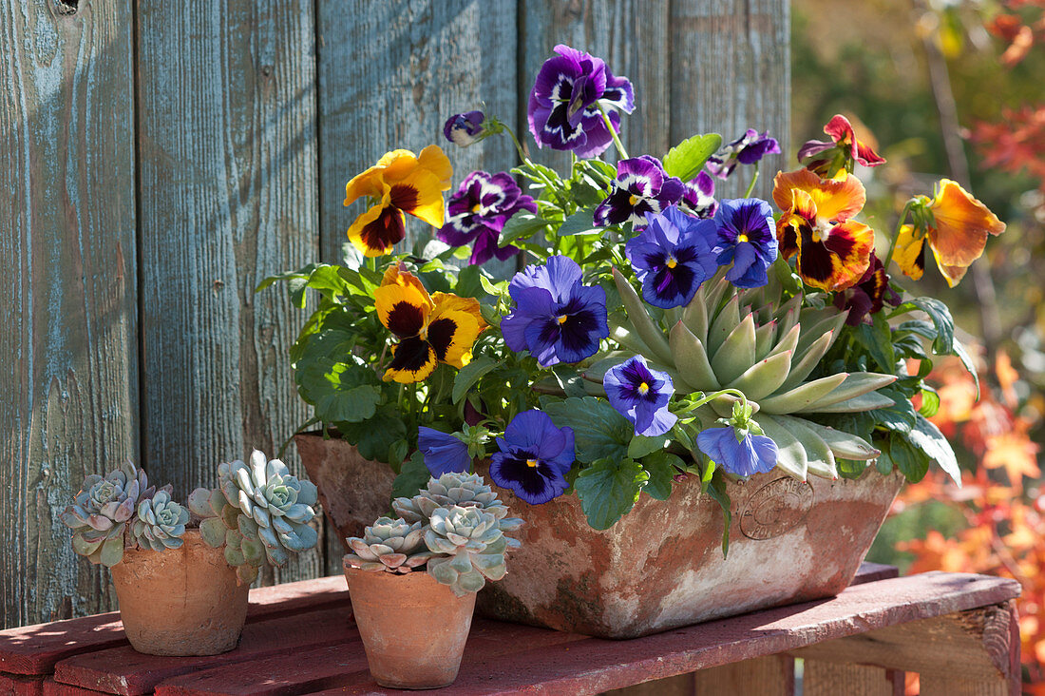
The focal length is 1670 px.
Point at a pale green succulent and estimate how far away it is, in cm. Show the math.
Position in the image: (754, 365)
Edges: (620, 299), (878, 451)
Apparent size = √((878 - 620)² + (451 - 299)²) = 299 px
Real size ≈ 17.6 cm
Depth = focal length · real size / apparent size = 1670 · 17.6 / 299 = 98.3 cm
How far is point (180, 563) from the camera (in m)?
0.943
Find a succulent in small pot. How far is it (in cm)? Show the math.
Position in the image: (434, 593)
Edges: (382, 684), (469, 474)
Apparent size = √((469 - 382)² + (684 - 474)²) = 227 px
Real size ≈ 11.9 cm
Depth = focal length · real size / apparent size = 1670 · 11.9 / 227 = 87.5 cm
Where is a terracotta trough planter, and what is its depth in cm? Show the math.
Position in the image: (655, 548)
Edges: (333, 522), (864, 551)
Apparent size = √((864 - 333)² + (551 - 522)²) = 532 px
Real size ≈ 32.0 cm
Depth = focal length · real size / apparent size = 1670 · 32.0 / 532 = 100.5 cm
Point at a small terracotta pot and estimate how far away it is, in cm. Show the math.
Position in the image: (180, 599)
Edges: (113, 580), (246, 619)
Apparent size = √((246 - 113)² + (619 - 580)²) = 139 px
Real size ≈ 7.9 cm
Depth = focal length · real size / apparent size = 1670 · 7.9 / 139 = 94.9 cm
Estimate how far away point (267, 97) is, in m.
1.179
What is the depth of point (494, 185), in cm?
111.2
